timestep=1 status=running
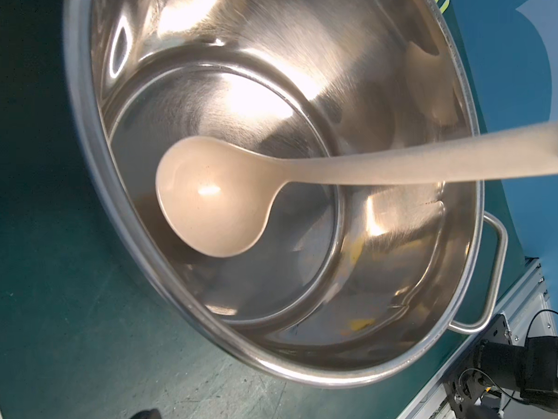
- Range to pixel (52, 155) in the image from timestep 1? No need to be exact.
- 25 centimetres
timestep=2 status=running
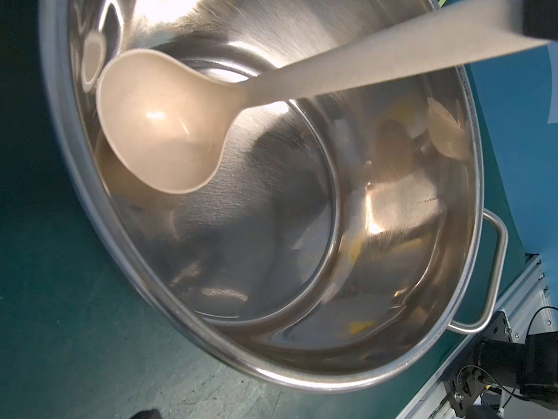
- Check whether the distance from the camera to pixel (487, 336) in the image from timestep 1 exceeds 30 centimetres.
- yes
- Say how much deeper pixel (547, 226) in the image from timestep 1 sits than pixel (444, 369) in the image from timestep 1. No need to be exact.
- 16 centimetres
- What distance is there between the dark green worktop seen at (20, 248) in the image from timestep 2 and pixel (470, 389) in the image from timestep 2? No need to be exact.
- 54 centimetres
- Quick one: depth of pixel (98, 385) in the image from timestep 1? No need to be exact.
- 24 centimetres
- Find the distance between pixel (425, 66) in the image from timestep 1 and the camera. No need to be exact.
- 24 centimetres
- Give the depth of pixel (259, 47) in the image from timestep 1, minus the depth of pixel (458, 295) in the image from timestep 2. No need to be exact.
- 9 centimetres
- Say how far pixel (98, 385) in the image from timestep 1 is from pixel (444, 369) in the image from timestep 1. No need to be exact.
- 43 centimetres
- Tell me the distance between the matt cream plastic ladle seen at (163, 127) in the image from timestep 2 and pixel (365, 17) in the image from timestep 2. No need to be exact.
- 17 centimetres
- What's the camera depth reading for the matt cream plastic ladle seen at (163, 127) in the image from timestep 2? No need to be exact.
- 22 centimetres
